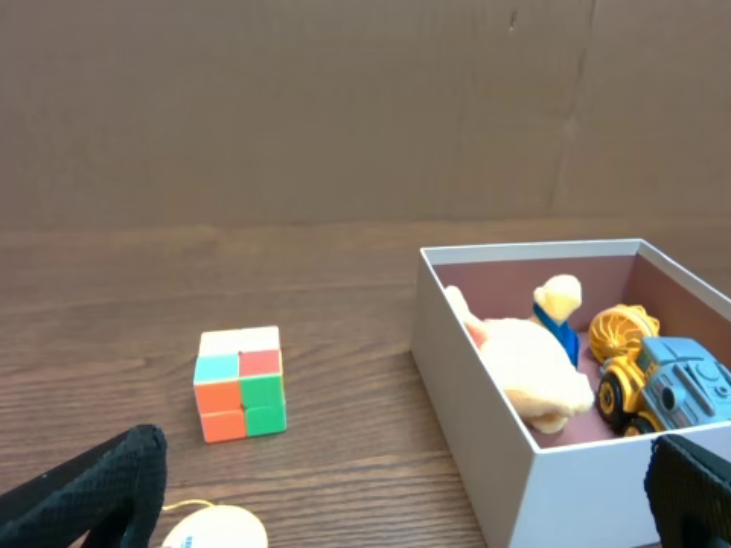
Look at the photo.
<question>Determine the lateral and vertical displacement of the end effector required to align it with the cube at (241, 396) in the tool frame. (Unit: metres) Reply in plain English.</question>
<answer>The in-plane displacement from the gripper axis to the cube at (241, 396) amounts to 0.099 m left and 0.119 m down.</answer>
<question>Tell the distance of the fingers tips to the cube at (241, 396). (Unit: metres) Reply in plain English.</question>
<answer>My estimate: 0.222 m.</answer>
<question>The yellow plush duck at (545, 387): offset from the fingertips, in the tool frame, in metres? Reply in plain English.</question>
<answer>It's 0.080 m right, 0.116 m down and 0.163 m forward.</answer>
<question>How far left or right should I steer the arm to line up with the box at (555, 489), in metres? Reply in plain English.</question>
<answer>For the box at (555, 489): 0.064 m right.</answer>
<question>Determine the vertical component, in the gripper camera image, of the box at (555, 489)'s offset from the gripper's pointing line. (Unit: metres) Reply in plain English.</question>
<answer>About 0.106 m down.</answer>
